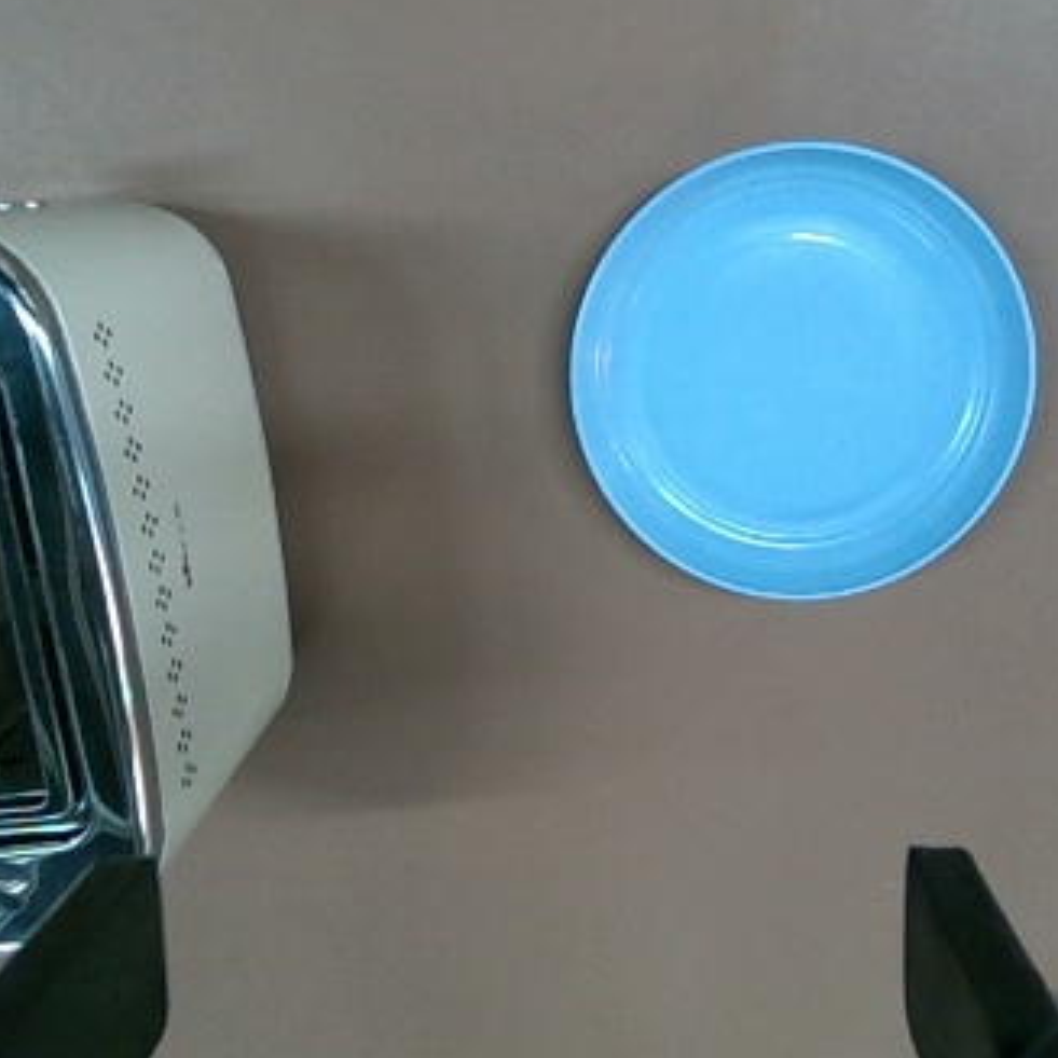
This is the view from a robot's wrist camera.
Is the blue plate more than 0.4 metres in width? Reply YES or NO.
NO

Work out how far the blue plate is from the camera's viewpoint. I need it in m. Just the number.
0.549

